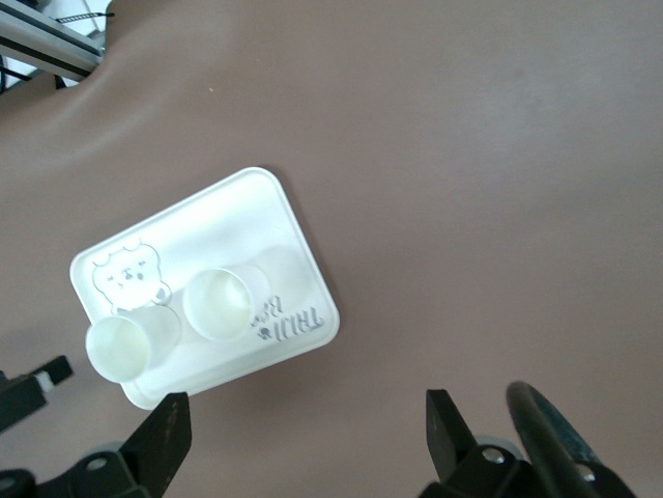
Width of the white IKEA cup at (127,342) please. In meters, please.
Best guess: 0.069 meters.
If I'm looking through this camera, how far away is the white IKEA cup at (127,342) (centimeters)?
The depth is 44.0 centimeters.
